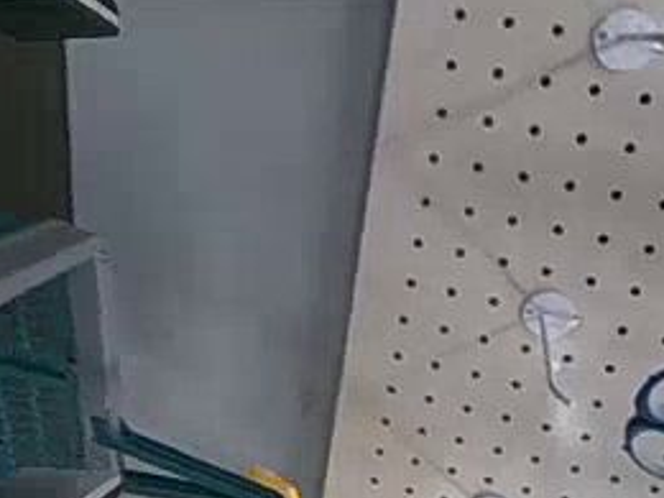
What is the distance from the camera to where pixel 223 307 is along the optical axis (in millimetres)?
477

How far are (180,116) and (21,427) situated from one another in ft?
0.776

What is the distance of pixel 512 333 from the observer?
0.369 meters

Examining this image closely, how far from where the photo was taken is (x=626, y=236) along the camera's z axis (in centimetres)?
32.8

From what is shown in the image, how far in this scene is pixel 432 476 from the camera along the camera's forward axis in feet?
1.385

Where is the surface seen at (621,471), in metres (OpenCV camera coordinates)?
(0.209, 0.161, 0.374)

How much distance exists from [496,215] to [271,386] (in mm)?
252

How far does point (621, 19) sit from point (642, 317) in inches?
7.26

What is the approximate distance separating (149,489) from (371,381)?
0.162 metres

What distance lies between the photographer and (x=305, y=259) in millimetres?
440

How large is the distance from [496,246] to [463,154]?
0.211 feet

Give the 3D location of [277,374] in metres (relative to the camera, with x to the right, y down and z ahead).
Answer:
(-0.045, 0.108, 0.481)

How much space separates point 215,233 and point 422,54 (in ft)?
0.718

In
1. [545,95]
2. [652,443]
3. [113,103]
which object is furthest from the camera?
[113,103]

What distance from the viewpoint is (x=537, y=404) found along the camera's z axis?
37.8 centimetres

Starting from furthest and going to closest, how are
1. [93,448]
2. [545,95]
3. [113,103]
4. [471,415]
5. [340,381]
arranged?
[113,103]
[340,381]
[471,415]
[93,448]
[545,95]

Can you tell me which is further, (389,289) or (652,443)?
(389,289)

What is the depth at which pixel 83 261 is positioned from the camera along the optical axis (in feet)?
0.979

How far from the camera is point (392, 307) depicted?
391 mm

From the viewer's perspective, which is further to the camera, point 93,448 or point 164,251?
point 164,251

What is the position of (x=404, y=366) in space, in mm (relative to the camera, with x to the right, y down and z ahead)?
(54, 86, 401)

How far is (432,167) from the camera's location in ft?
1.162

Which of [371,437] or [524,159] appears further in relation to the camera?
[371,437]
